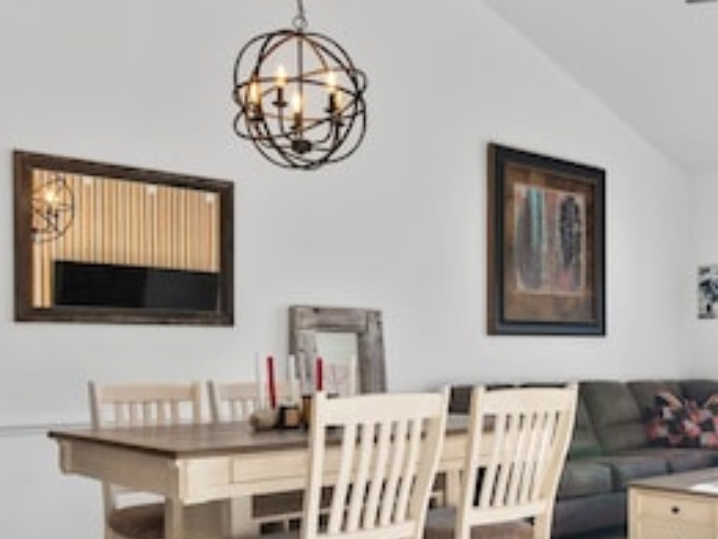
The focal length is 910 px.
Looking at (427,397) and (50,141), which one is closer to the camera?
(427,397)

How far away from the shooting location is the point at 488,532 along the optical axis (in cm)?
277

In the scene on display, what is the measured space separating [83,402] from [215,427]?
4.46ft

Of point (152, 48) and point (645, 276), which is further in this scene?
point (645, 276)

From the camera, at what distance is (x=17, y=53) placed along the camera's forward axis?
4.33 m

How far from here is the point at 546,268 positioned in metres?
6.21

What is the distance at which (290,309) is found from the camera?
498 centimetres

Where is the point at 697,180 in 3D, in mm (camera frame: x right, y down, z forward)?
(2773, -737, 7235)

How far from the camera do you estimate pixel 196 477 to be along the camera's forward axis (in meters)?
2.38

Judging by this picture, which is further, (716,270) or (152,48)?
(716,270)

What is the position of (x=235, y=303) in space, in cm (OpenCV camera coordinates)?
(-60, 19, 479)

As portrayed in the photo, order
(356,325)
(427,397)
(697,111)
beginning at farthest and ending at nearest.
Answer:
(697,111)
(356,325)
(427,397)

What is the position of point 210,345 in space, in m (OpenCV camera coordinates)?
(-0.71, 0.39, 4.70)

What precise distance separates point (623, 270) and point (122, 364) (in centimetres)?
386

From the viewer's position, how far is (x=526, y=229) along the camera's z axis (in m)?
6.12

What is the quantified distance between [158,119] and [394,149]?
1450 mm

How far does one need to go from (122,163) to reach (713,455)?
13.3 feet

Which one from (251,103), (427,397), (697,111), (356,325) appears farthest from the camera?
(697,111)

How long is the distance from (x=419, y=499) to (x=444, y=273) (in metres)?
3.25

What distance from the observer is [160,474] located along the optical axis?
8.22 ft

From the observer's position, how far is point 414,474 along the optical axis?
2526mm

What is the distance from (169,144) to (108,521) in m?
2.01

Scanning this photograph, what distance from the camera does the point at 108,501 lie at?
3.37 meters
